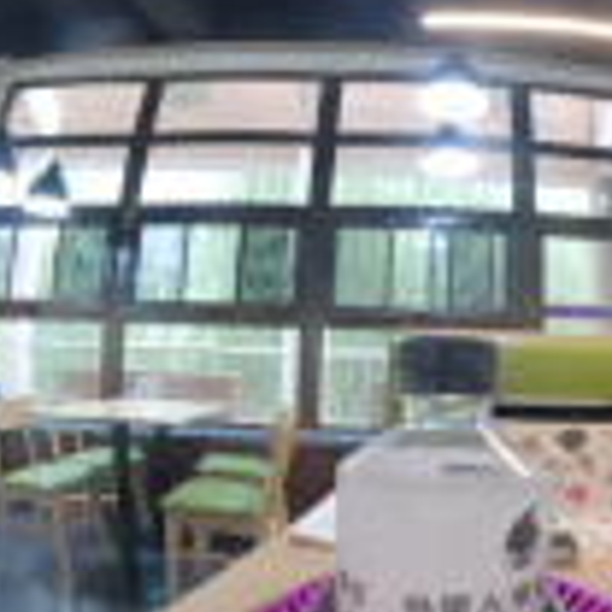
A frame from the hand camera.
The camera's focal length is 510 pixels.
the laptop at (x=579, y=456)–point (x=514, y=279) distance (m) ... 2.57
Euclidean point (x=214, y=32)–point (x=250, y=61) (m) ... 0.36
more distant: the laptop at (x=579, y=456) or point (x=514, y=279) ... point (x=514, y=279)
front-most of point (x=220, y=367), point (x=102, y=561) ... point (x=102, y=561)
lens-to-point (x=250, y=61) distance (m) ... 3.29
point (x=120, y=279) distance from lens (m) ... 3.28
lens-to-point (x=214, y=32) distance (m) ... 3.19
